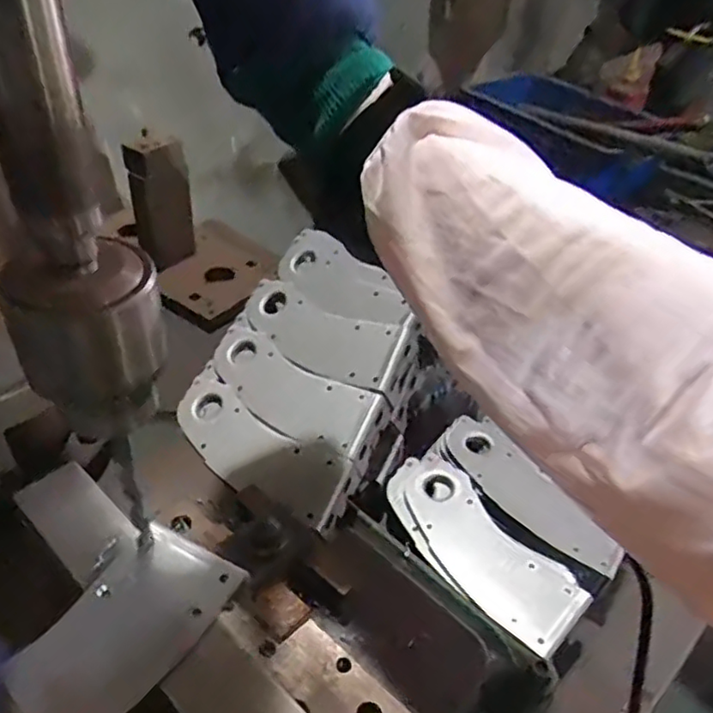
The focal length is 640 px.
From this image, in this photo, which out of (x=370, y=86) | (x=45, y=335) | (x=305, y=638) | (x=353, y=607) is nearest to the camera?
(x=45, y=335)

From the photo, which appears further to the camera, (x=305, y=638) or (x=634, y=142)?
(x=634, y=142)

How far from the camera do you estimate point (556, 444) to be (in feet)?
0.832

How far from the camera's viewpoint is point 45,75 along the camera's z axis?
16.9 cm

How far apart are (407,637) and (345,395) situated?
0.193 meters

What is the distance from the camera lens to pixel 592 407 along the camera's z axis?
244 mm

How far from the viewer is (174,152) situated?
76.8 cm

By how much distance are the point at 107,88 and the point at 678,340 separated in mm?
1206

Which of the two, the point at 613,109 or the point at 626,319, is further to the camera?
the point at 613,109

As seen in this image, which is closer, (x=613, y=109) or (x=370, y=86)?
(x=370, y=86)

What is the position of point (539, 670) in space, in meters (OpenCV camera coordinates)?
(0.123, 0.212, 0.428)

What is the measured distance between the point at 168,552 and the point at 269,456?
0.627 feet

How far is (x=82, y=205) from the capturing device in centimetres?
19.5

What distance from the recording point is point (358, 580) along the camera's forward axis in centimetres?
43.6

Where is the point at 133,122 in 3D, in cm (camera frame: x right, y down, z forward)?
(-42.8, -44.6, 122.2)

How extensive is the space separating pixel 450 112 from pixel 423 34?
161.9cm

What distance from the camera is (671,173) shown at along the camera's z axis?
1.081 m

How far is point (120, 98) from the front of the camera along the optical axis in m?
1.187

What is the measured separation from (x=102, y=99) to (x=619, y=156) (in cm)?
89.7

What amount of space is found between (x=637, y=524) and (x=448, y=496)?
306mm

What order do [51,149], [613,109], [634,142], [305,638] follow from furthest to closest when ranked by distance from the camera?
1. [613,109]
2. [634,142]
3. [305,638]
4. [51,149]

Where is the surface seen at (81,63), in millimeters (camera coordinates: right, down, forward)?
(-490, -518, 1132)

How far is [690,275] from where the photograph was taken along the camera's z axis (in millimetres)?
236
